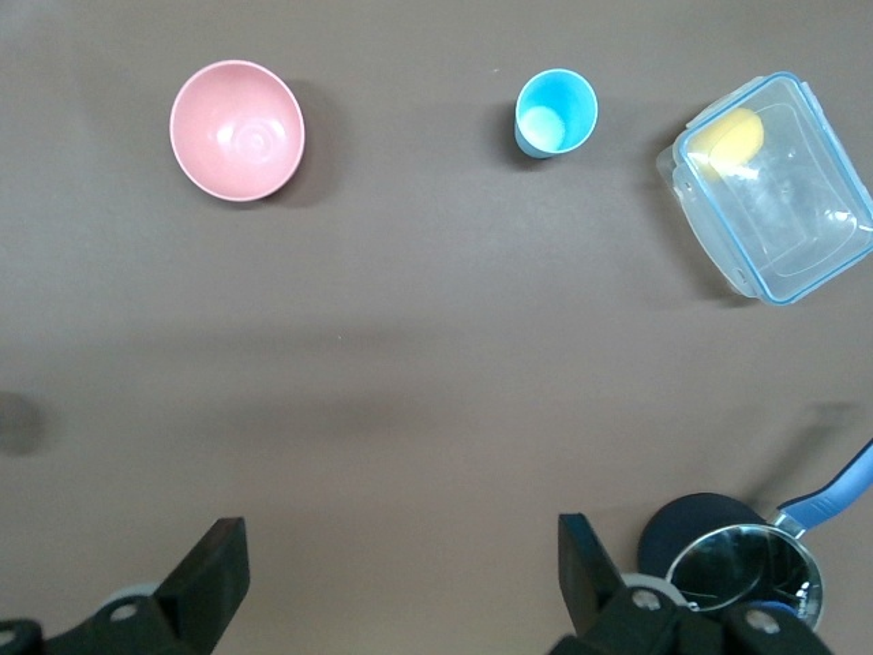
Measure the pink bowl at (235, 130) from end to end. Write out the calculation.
Physical size ≈ 13.7 cm
Edges: (237, 60), (237, 201)
Apparent size = 201 − 60 = 141 px
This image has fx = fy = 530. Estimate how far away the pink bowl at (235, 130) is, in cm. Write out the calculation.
Depth = focal length × physical size / apparent size = 530 × 13.7 / 141 = 51.5 cm
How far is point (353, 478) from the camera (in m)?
0.620
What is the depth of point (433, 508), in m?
0.624
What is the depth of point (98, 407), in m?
0.611
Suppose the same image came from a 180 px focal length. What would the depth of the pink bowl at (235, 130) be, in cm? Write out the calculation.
Depth = focal length × physical size / apparent size = 180 × 13.7 / 141 = 17.5 cm
